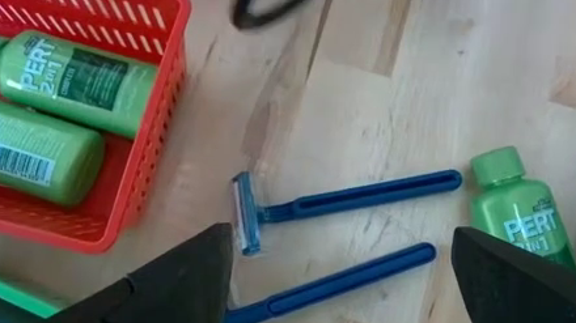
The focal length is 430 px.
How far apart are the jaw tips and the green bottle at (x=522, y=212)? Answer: approx. 12.3 centimetres
